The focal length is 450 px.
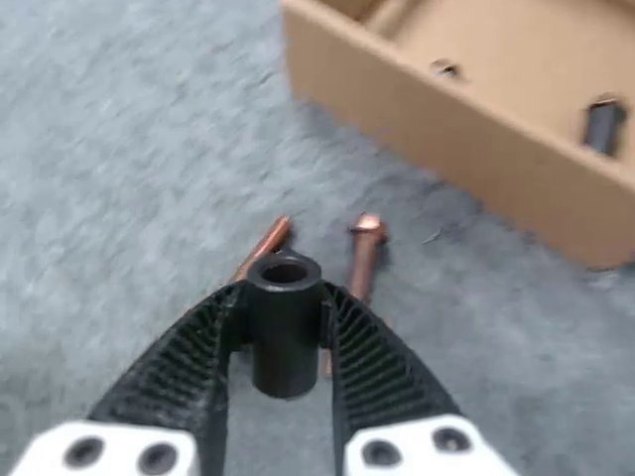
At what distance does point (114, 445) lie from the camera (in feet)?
0.247

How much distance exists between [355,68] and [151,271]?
0.137m

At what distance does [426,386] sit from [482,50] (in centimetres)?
23.1

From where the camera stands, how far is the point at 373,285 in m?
0.213

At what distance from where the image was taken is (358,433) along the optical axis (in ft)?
0.266

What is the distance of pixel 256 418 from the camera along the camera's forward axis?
195 mm

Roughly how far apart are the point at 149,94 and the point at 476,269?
205mm

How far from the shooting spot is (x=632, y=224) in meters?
0.170

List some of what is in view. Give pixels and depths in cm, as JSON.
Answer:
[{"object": "black sleeve", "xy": [285, 338], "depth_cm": 12.1}]

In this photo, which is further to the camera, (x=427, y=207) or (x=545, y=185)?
(x=427, y=207)

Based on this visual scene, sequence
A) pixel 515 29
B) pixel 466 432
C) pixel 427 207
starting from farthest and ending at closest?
pixel 515 29 > pixel 427 207 > pixel 466 432

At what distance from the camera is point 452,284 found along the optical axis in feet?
0.693

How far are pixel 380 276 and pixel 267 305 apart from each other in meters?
0.107

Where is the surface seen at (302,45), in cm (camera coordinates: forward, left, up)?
(21.2, 0.4, 8.8)

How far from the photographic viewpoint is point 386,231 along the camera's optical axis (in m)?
0.222

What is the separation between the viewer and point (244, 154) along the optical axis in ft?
0.802

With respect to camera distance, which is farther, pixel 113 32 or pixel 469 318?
pixel 113 32

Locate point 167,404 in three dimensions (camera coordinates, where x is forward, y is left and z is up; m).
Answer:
(0.087, 0.028, -0.033)
